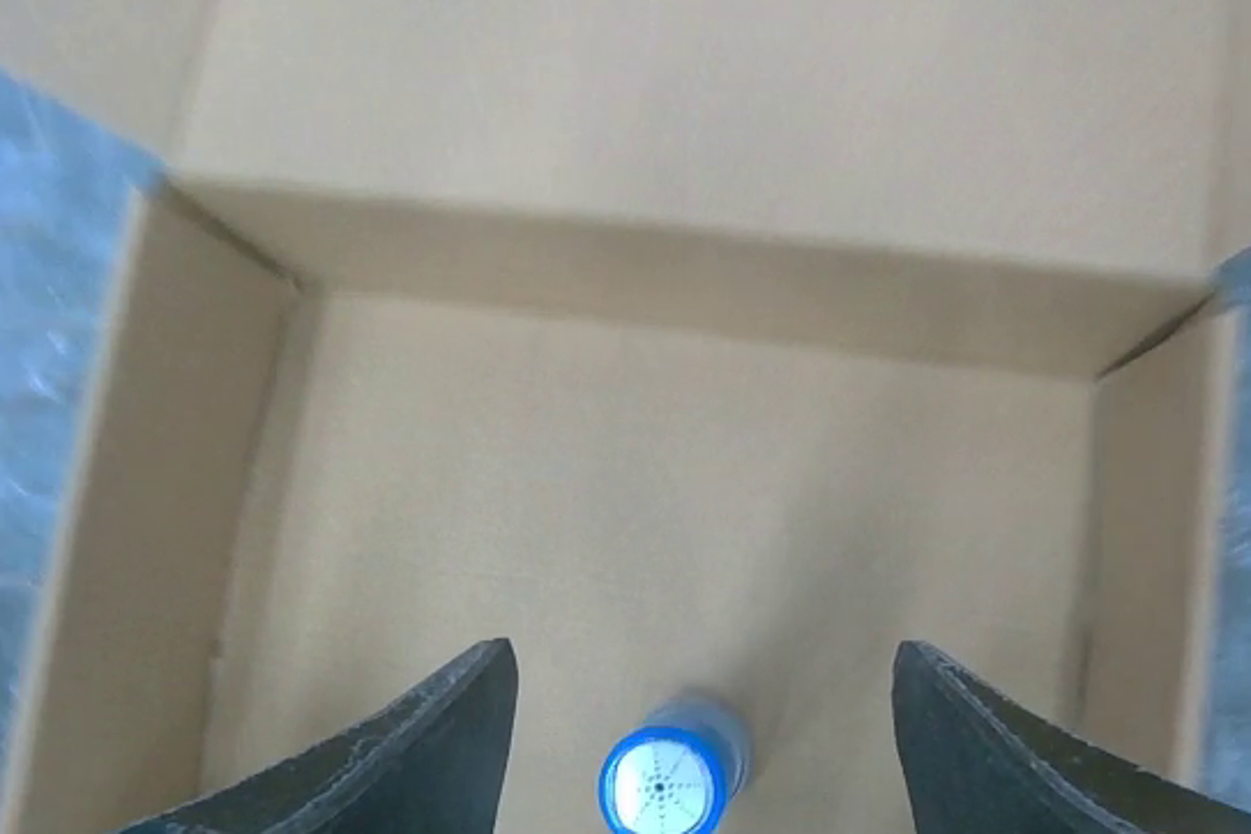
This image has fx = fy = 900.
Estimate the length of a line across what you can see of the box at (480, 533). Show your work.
Real size ≈ 26.3 cm
Opposite edges: (63, 533), (1215, 533)
Size in the image = 1215 − 63 = 1152 px
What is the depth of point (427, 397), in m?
0.273
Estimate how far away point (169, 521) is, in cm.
24.5
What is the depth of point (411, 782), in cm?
9.9
